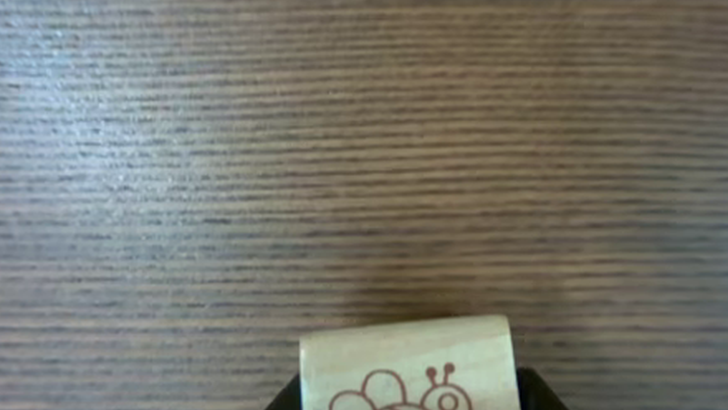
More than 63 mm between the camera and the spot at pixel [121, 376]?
Yes.
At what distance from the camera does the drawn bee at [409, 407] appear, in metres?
Its depth is about 0.074 m.
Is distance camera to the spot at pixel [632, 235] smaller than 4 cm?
No.
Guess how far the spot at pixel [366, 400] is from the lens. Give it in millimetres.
It's about 75 mm away.
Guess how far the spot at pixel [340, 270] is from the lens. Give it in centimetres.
Its depth is about 10.6 cm.
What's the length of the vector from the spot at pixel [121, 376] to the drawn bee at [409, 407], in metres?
It comes to 0.066 m.
